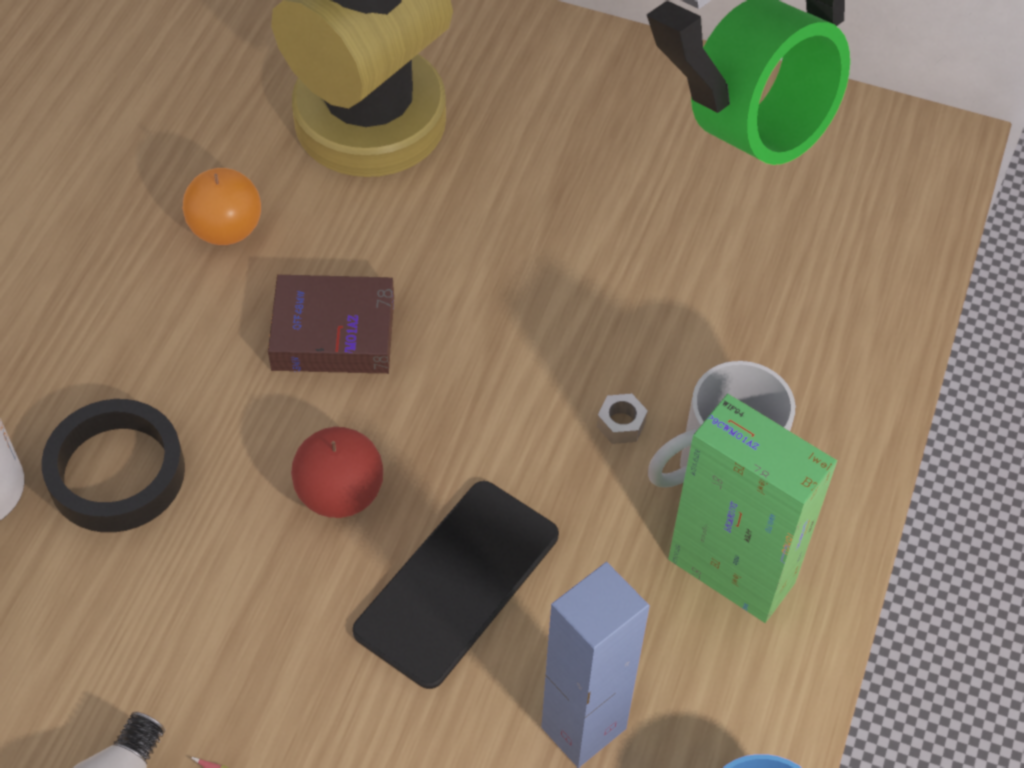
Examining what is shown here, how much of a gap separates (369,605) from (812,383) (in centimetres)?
38.0

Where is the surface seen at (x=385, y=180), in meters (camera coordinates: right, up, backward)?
(-0.104, 0.167, -1.391)

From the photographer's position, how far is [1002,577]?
225.7 centimetres

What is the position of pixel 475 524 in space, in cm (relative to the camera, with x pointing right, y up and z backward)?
(-2.6, -10.0, -120.5)

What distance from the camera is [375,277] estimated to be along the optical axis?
1.302 meters

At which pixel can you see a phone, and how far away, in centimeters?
(455, 584), 117.9 centimeters

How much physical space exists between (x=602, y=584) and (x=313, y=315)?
0.400 meters

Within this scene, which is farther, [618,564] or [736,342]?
[736,342]

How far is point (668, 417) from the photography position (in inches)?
49.91

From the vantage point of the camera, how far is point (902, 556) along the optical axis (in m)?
2.272

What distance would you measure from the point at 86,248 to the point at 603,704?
1.910 feet

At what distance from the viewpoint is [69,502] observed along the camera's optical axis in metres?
1.192

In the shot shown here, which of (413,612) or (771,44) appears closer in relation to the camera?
(771,44)

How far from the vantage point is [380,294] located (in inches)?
50.90

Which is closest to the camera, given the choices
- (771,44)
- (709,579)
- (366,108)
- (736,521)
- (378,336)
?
(771,44)

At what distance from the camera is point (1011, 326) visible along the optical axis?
248.6 centimetres

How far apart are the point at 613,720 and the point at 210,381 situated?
1.349 feet

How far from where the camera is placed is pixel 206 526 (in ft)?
3.971
